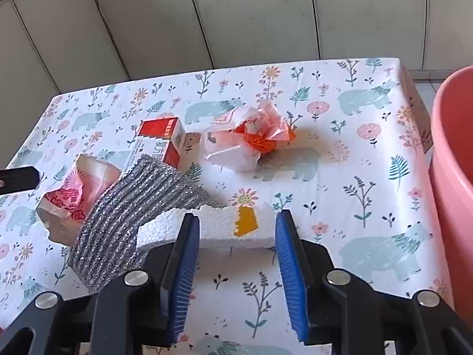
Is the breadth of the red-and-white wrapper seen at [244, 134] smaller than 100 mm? yes
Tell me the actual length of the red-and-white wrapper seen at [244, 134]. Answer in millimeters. 71 mm
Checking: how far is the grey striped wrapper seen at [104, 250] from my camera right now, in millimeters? 202 mm
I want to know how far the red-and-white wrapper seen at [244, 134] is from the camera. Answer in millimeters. 249 mm
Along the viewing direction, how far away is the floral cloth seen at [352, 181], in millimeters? 228 mm
